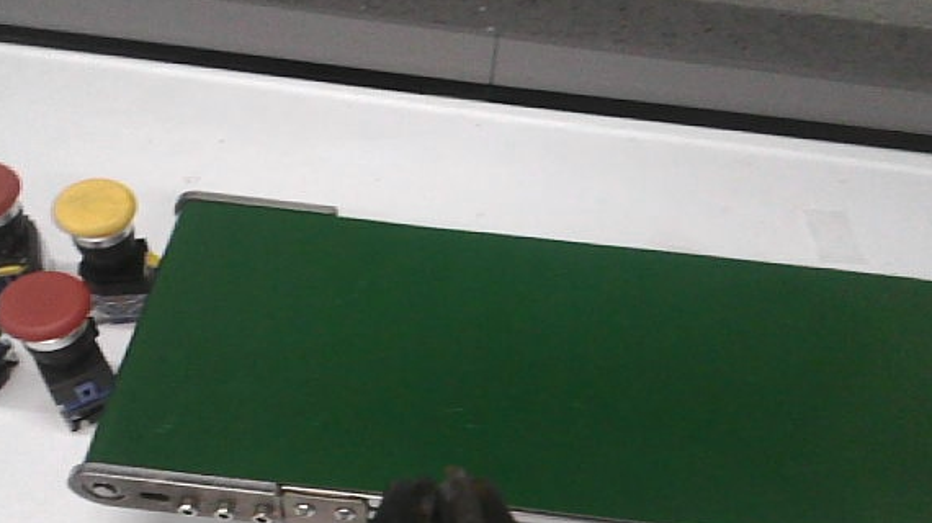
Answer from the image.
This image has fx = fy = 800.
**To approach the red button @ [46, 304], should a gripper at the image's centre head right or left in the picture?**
left

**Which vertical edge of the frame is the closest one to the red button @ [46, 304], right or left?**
left

